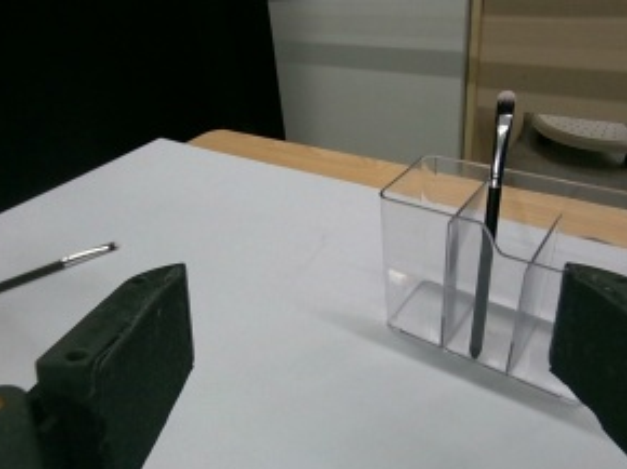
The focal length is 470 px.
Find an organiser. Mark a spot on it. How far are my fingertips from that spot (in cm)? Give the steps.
Where the fingertips would meet: pixel (366, 286), depth ≈ 11.2 cm
Organiser: pixel (472, 286), depth ≈ 25.4 cm
Forward = object depth - fingertip depth = 25.4 - 11.2 = 14.2 cm
Right of the fingertips ≈ 6.8 cm
Down from the fingertips ≈ 0.8 cm
Total distance = sqrt(forward^2 + right^2 + down^2) = sqrt(14.2^2 + 6.8^2 + 0.8^2) = 15.8 cm
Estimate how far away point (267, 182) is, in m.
0.511
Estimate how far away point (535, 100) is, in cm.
135.2
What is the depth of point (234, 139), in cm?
68.0
